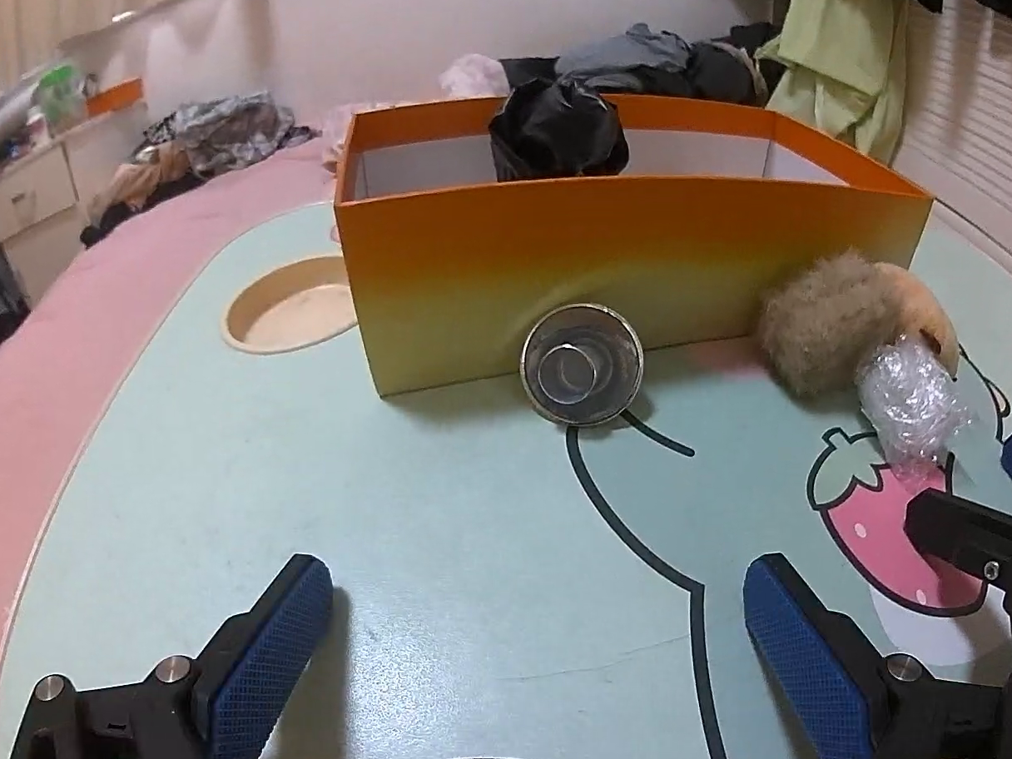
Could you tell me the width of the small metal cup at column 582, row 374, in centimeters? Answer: 3.7 centimeters.
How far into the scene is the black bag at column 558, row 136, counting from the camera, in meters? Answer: 0.156 meters.
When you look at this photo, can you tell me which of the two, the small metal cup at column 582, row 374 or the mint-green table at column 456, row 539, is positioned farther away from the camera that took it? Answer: The small metal cup.
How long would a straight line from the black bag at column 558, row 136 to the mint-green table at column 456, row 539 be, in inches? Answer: 5.2 inches.
